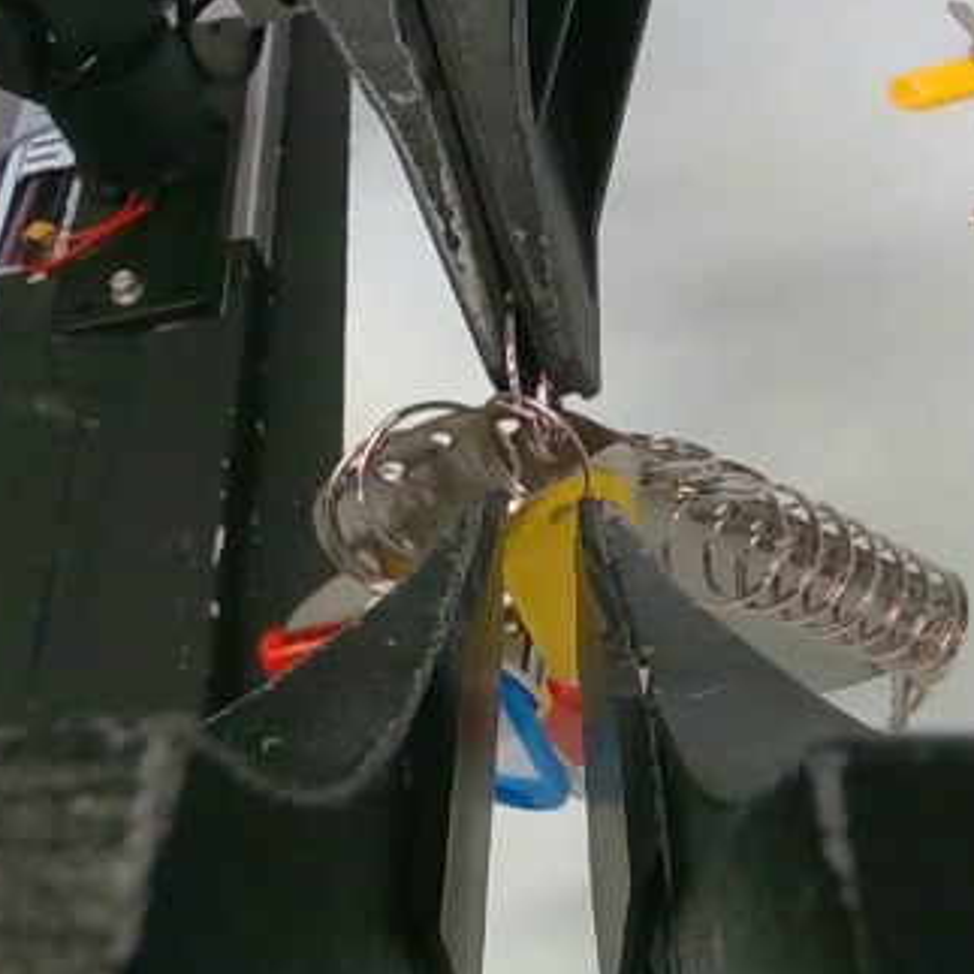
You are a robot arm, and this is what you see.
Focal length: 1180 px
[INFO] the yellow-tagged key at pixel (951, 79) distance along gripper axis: 32cm.
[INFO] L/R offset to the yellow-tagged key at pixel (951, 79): Right 17cm.
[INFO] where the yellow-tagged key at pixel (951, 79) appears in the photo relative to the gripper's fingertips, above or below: Above.
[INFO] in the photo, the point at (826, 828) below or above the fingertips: Below.
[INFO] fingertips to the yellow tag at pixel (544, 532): 1cm.
